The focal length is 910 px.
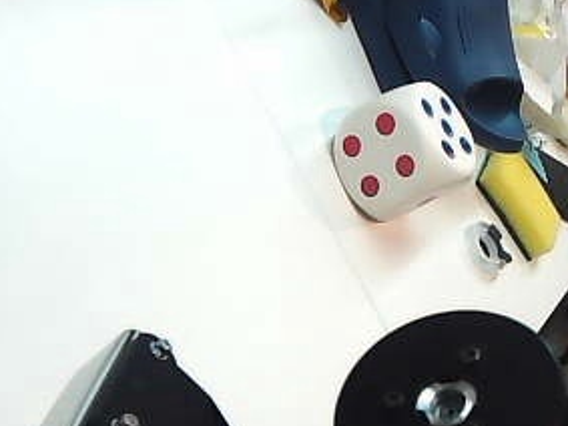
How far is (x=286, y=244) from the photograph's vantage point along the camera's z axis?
2.012 ft

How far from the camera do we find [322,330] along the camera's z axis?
0.603 metres

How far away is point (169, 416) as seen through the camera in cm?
27.6

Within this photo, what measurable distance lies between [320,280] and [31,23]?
0.239m

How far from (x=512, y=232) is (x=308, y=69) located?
0.288m

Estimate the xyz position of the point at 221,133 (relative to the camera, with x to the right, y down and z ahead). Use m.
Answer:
(-0.040, -0.052, 0.613)

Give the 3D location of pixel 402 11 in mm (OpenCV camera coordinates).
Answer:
(103, -174, 798)

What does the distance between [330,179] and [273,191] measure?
74mm

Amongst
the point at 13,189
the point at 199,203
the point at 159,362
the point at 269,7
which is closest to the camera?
the point at 159,362

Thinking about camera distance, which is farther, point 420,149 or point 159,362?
point 420,149

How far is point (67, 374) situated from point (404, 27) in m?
0.475

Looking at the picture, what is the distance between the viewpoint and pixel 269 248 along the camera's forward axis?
59.8 centimetres

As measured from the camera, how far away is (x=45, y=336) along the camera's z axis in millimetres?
441

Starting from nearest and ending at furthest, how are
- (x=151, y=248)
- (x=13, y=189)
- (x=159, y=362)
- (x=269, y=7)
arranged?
(x=159, y=362) < (x=13, y=189) < (x=151, y=248) < (x=269, y=7)

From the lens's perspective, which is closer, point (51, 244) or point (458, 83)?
point (51, 244)

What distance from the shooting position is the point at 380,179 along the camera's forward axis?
67.9cm

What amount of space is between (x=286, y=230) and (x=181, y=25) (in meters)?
0.152

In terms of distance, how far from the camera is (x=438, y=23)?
30.78 inches

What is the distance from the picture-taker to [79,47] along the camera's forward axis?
0.547m

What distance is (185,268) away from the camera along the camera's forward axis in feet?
1.741

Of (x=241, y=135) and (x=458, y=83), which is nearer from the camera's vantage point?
(x=241, y=135)

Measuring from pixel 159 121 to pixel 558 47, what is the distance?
0.579 m

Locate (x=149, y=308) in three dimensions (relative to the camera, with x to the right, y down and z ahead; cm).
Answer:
(-7.1, 5.1, 49.7)
